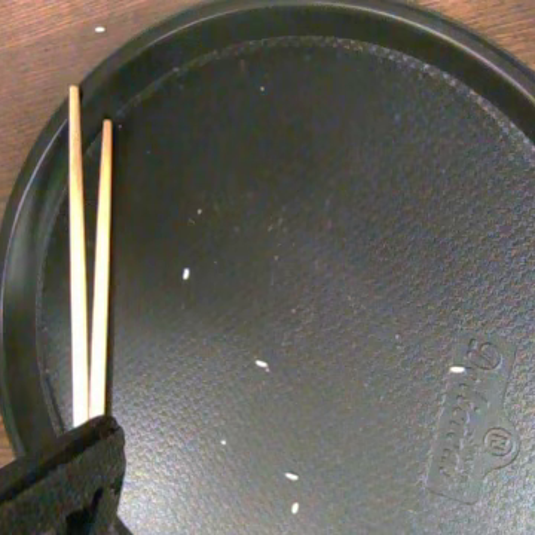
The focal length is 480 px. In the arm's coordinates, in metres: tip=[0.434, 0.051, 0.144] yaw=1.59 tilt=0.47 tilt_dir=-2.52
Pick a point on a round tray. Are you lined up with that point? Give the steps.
Round tray: pixel (390, 306)
Spot straight below the gripper: (425, 325)
Error right in the picture ~ -0.018 m
Error up in the picture ~ 0.009 m
Picture right, in the arm's axes = (cos(yaw), sin(yaw)) = (cos(1.59), sin(1.59)) = (-0.019, 1.000)
Picture up, in the arm's axes = (-sin(yaw), cos(yaw)) = (-1.000, -0.019)
Move = error right * picture right + error up * picture up = -0.018 * (-0.019, 1.000) + 0.009 * (-1.000, -0.019) = (-0.009, -0.018) m
New position = tip + move = (0.434, 0.051) + (-0.009, -0.018) = (0.425, 0.033) m
Distance to move = sqrt((-0.009)**2 + (-0.018)**2) = 0.02012 m
Lined up (within 0.02 m)? 0.02012 >= 0.02, so no
